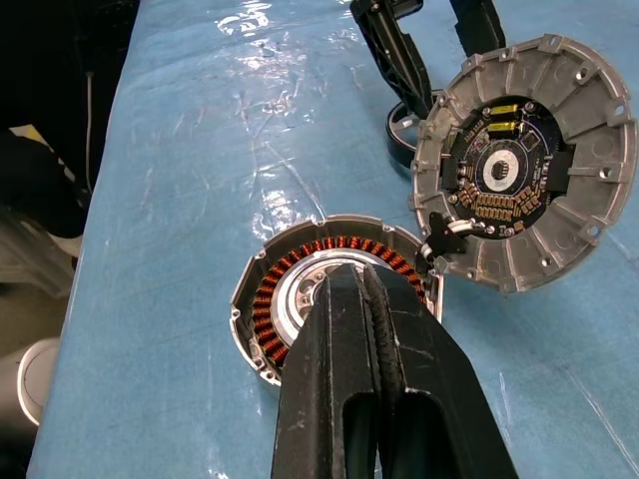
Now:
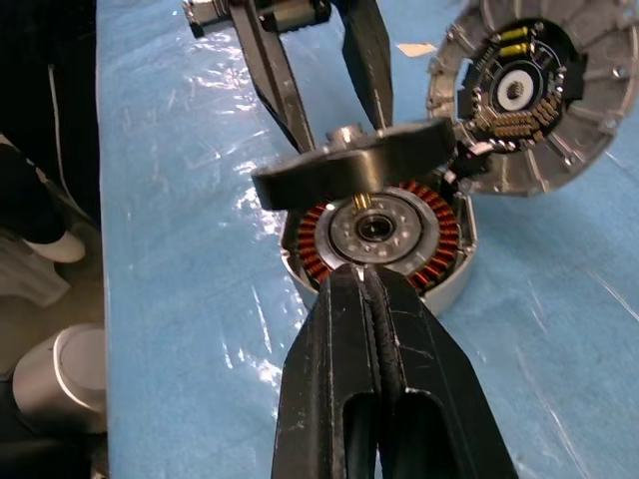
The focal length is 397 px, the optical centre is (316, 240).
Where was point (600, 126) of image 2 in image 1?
[581, 231]
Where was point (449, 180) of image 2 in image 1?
[425, 253]
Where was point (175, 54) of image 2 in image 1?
[193, 78]
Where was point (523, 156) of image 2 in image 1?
[500, 245]
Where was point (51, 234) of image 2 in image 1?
[71, 230]
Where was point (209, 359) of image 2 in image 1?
[145, 413]
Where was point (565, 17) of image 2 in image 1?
[555, 102]
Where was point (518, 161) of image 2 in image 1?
[495, 249]
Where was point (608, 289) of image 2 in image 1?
[591, 404]
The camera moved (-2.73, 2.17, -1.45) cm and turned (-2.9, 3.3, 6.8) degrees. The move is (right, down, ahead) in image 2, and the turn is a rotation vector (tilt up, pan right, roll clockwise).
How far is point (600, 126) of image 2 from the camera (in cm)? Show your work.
Same point in image 1: (581, 231)
Lens distortion: small
Without the rotation = (581, 231) rotated by (2.9, -3.3, -6.8) degrees = (546, 183)
Disparity in y = 183 - 126 = 57 px
Pixels from centre = 183 - 240 = -57 px
Depth = (focal length * move down - pixels from centre * move ahead) / disparity = (397 * 2.17 - (-57) * (-1.45)) / 57 = (861.49 - 82.65) / 57 = 778.84 / 57 = 13.7 cm
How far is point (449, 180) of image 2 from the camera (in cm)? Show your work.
Same point in image 1: (425, 253)
Lens distortion: small
Without the rotation = (425, 253) rotated by (2.9, -3.3, -6.8) degrees = (400, 221)
Disparity in x = 400 - 449 = -49 px
Pixels from centre = 400 - 316 = 84 px
Depth = (focal length * move right - pixels from centre * move ahead) / disparity = (397 * (-2.73) - 84 * (-1.45)) / (-49) = (-1083.81 - (-121.8)) / (-49) = -962.01 / (-49) = 19.6 cm
